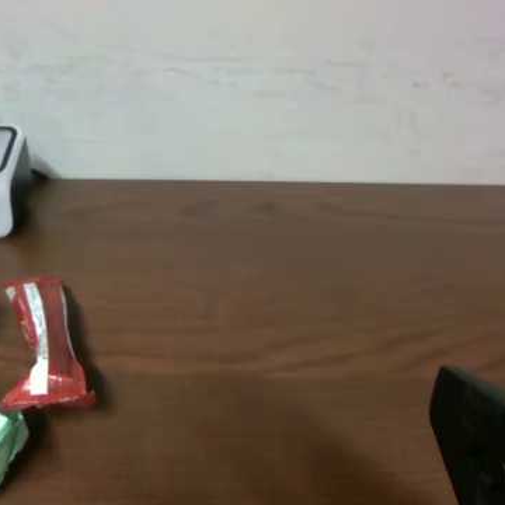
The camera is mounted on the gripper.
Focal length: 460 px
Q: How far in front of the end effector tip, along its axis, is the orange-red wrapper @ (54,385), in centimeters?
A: Approximately 14.4 cm
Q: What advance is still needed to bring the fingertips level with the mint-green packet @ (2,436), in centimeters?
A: Approximately 9.9 cm
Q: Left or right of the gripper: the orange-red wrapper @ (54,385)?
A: Left
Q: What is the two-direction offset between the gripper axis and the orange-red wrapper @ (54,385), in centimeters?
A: Left 8.5 cm, down 11.8 cm
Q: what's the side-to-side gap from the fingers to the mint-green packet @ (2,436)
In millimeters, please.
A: Left 98 mm
